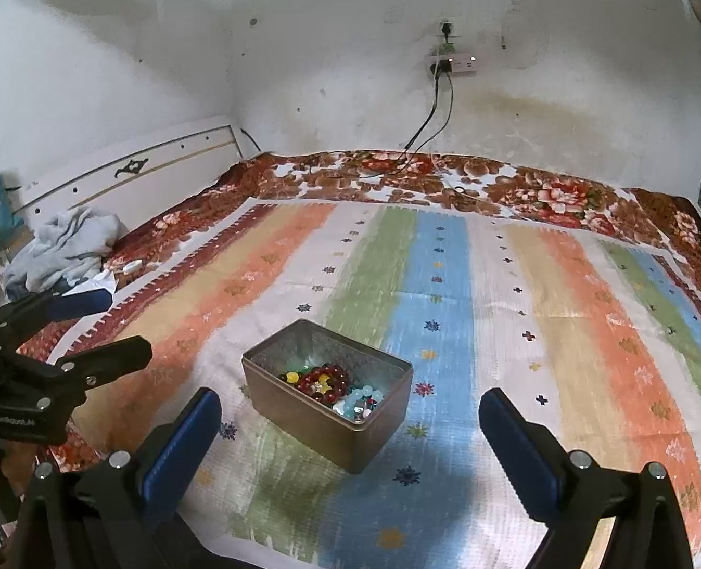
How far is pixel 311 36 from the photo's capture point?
1.031 meters

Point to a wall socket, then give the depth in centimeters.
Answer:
(456,61), 88.6 centimeters

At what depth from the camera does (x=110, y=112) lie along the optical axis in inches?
29.49

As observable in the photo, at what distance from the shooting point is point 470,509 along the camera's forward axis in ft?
0.660

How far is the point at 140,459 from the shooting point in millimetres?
62

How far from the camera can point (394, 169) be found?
1111mm

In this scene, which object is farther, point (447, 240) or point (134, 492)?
point (447, 240)

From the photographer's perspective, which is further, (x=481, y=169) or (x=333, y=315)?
(x=481, y=169)

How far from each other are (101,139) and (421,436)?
1.208 metres

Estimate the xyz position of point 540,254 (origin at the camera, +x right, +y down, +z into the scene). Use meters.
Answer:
(0.419, -0.073, 0.613)

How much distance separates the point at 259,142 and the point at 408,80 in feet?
2.426

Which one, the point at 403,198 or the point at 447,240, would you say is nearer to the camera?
the point at 447,240

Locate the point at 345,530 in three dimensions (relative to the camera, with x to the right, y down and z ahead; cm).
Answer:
(-0.4, 19.7, 20.1)

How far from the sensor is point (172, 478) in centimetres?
6.6

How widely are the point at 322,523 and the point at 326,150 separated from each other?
1333 millimetres

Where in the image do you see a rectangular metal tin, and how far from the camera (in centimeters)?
[378,436], 25.4 centimeters

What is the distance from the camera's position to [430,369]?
1.198 feet

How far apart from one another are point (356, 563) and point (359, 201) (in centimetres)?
87.1

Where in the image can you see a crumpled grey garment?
(66, 248)

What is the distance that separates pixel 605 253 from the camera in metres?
0.622

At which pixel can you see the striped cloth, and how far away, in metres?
(560, 358), 0.355 metres

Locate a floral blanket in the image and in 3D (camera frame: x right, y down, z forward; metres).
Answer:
(534, 186), at (0.608, -0.335, 0.900)
